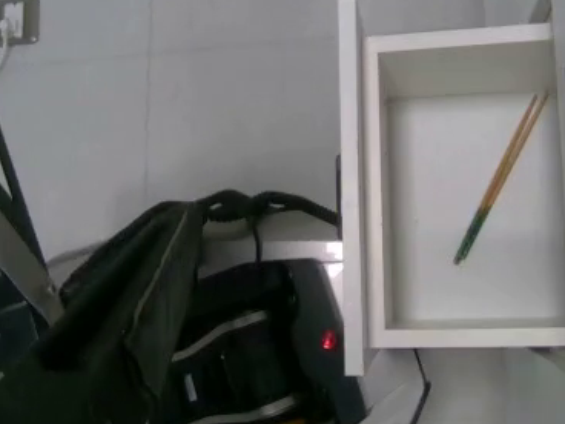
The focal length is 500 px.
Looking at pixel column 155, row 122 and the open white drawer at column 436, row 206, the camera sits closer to the open white drawer at column 436, row 206.
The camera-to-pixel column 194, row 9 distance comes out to 1.172 metres.
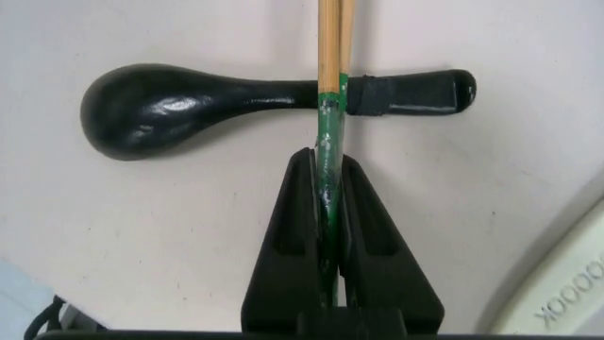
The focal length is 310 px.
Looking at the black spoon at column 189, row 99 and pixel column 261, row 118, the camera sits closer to the black spoon at column 189, row 99.
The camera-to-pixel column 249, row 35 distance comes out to 0.167 metres.
